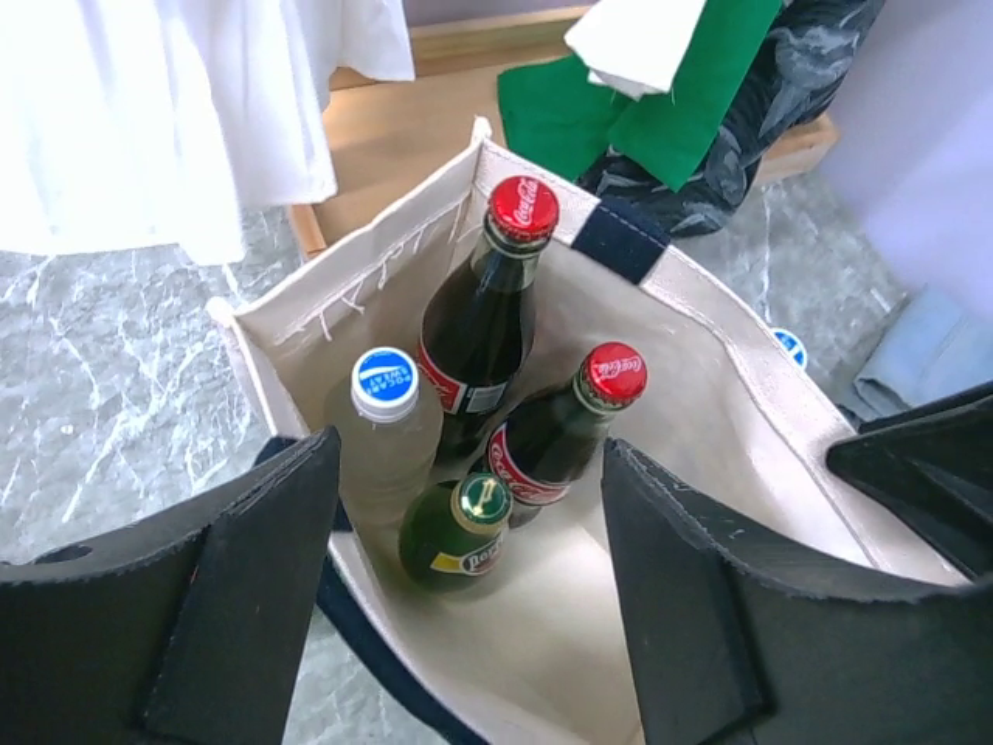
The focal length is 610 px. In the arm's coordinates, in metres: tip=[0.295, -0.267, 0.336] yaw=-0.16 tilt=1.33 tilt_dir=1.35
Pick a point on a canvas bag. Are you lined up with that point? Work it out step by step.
Canvas bag: pixel (522, 655)
Where the gripper would land if lowered straight down: (393, 585)
Gap right in the image ≈ 0.096 m
Gap up in the image ≈ -0.042 m
Image right, in the arm's axes = (cos(yaw), sin(yaw)) = (cos(-0.16), sin(-0.16)) = (0.987, -0.159)
Image up, in the arm's axes = (-sin(yaw), cos(yaw)) = (0.159, 0.987)
Move = gap right * image right + gap up * image up = 0.096 * (0.987, -0.159) + (-0.042) * (0.159, 0.987) = (0.088, -0.057) m
Goal = tip + move = (0.295, -0.267) + (0.088, -0.057) = (0.383, -0.324) m
Length of the move = sqrt(0.088^2 + (-0.057)^2) = 0.105 m
Lined up (within 0.02 m)? 0.105 >= 0.02, so no
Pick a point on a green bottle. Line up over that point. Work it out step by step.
Green bottle: pixel (453, 526)
Where the gripper would land if lowered straight down: (393, 585)
Gap right in the image ≈ 0.021 m
Gap up in the image ≈ 0.015 m
Image right, in the arm's axes = (cos(yaw), sin(yaw)) = (cos(-0.16), sin(-0.16)) = (0.987, -0.159)
Image up, in the arm's axes = (-sin(yaw), cos(yaw)) = (0.159, 0.987)
Move = gap right * image right + gap up * image up = 0.021 * (0.987, -0.159) + 0.015 * (0.159, 0.987) = (0.023, 0.011) m
Goal = tip + move = (0.295, -0.267) + (0.023, 0.011) = (0.318, -0.256) m
Length of the move = sqrt(0.023^2 + 0.011^2) = 0.025 m
Already lined up (within 0.02 m)? 0.025 >= 0.02, so no
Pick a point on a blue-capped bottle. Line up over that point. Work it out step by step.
Blue-capped bottle: pixel (388, 418)
Where the gripper would land if lowered straight down: (393, 585)
Gap right in the image ≈ -0.017 m
Gap up in the image ≈ 0.055 m
Image right, in the arm's axes = (cos(yaw), sin(yaw)) = (cos(-0.16), sin(-0.16)) = (0.987, -0.159)
Image up, in the arm's axes = (-sin(yaw), cos(yaw)) = (0.159, 0.987)
Move = gap right * image right + gap up * image up = -0.017 * (0.987, -0.159) + 0.055 * (0.159, 0.987) = (-0.008, 0.057) m
Goal = tip + move = (0.295, -0.267) + (-0.008, 0.057) = (0.287, -0.210) m
Length of the move = sqrt((-0.008)^2 + 0.057^2) = 0.058 m
Already lined up (within 0.02 m)? 0.058 >= 0.02, so no
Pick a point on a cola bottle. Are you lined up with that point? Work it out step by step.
Cola bottle: pixel (477, 329)
Where the gripper would land if lowered straight down: (393, 585)
Gap right in the image ≈ 0.021 m
Gap up in the image ≈ 0.098 m
Image right, in the arm's axes = (cos(yaw), sin(yaw)) = (cos(-0.16), sin(-0.16)) = (0.987, -0.159)
Image up, in the arm's axes = (-sin(yaw), cos(yaw)) = (0.159, 0.987)
Move = gap right * image right + gap up * image up = 0.021 * (0.987, -0.159) + 0.098 * (0.159, 0.987) = (0.036, 0.093) m
Goal = tip + move = (0.295, -0.267) + (0.036, 0.093) = (0.331, -0.174) m
Length of the move = sqrt(0.036^2 + 0.093^2) = 0.100 m
Lined up (within 0.02 m)? 0.100 >= 0.02, so no
